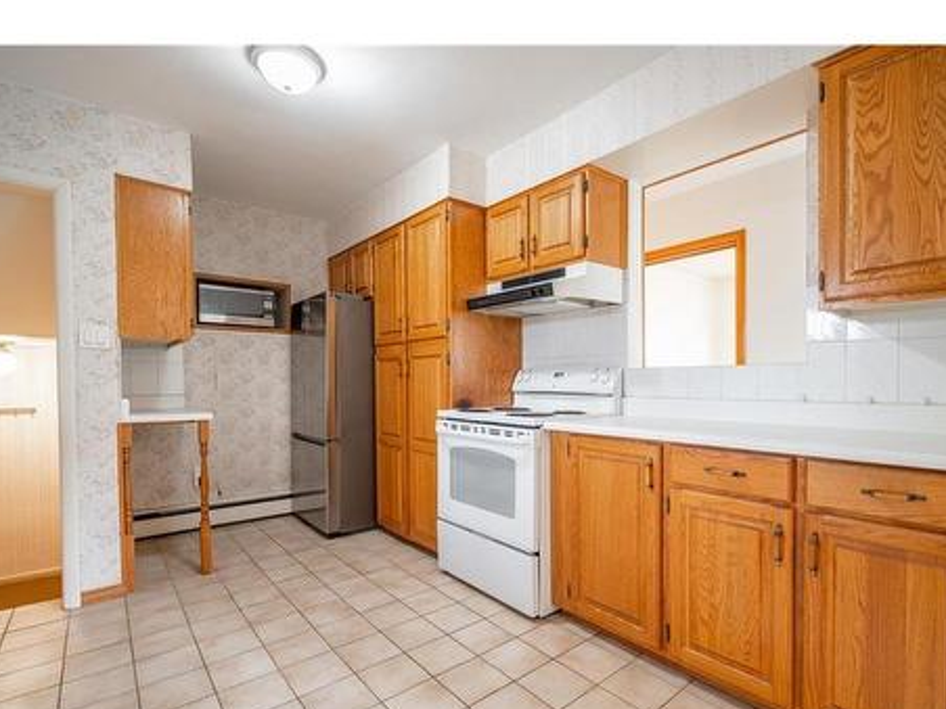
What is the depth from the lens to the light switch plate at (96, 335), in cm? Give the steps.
Edges: (78, 334), (114, 334)
True span across the view ≈ 17.7 cm
Span in the image = 114 − 78 = 36 px
Focal length ≈ 480 px
Depth = focal length × true span / span in the image = 480 × 17.7 / 36 = 236.0 cm
